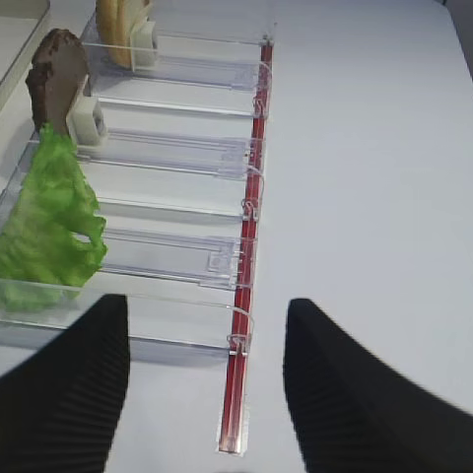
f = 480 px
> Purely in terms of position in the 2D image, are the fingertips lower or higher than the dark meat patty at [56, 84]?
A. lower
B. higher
A.
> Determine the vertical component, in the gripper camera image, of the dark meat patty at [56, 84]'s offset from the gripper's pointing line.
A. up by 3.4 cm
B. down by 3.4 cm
A.
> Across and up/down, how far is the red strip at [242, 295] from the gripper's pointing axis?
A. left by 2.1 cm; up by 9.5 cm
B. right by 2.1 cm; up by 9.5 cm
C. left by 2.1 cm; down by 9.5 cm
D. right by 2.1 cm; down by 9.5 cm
D.
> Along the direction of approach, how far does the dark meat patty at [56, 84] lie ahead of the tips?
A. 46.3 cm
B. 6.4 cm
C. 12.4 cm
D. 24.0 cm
D.
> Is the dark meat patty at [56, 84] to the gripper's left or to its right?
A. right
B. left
B.
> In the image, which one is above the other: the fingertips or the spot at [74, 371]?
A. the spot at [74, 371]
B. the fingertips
B.
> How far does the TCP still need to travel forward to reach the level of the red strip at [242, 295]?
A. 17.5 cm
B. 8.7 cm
A.
